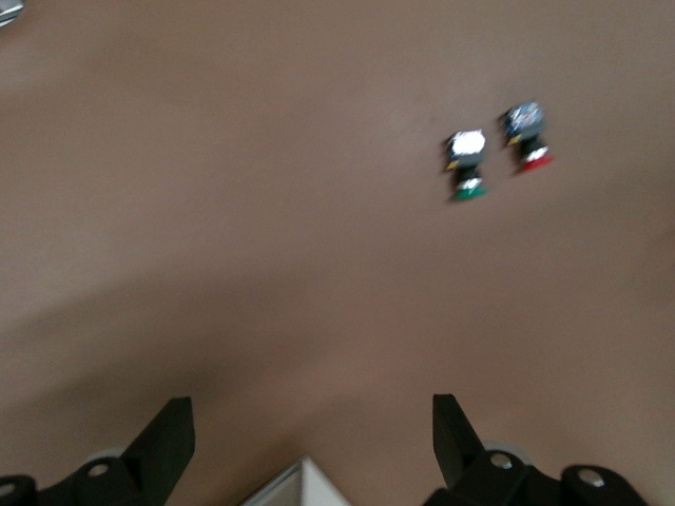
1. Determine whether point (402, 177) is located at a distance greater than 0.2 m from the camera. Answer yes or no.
yes
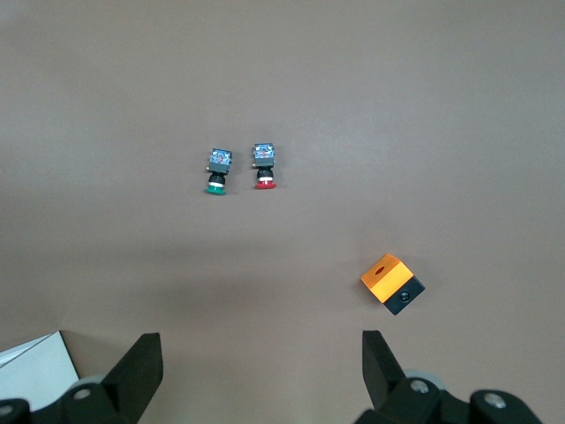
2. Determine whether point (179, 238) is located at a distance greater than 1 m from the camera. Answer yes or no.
no
